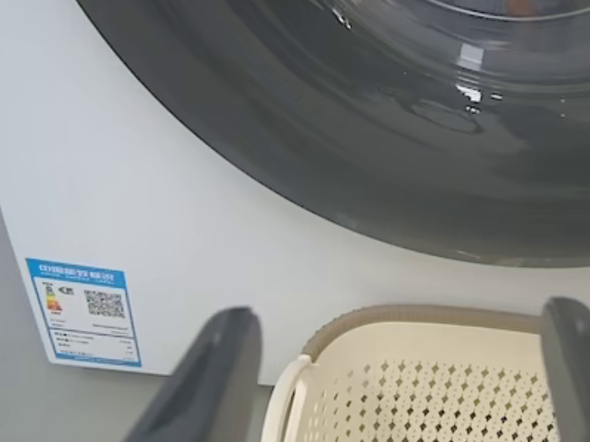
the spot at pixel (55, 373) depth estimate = 605 millimetres
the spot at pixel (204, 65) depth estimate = 354 millimetres
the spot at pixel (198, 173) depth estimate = 439 millimetres
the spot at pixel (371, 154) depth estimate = 371 millimetres
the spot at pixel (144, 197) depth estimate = 459 millimetres
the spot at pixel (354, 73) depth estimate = 359 millimetres
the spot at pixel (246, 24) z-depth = 346 millimetres
